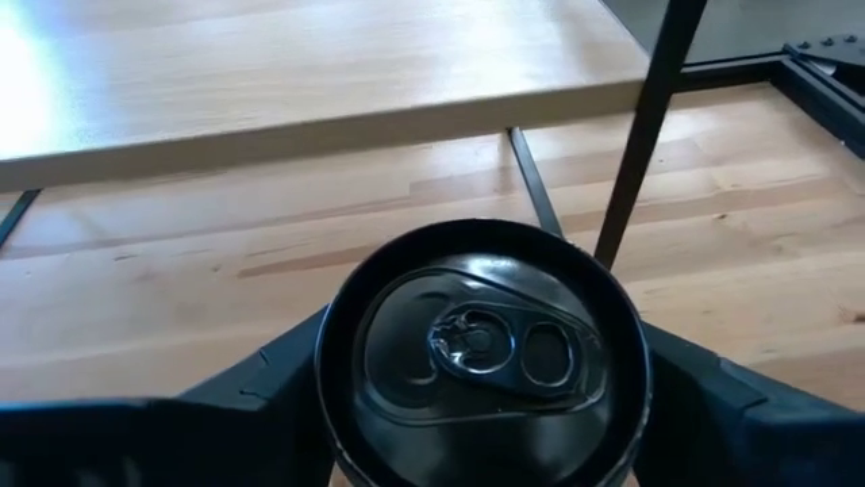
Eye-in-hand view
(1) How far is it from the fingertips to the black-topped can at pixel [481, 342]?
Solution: Roughly 2.9 cm.
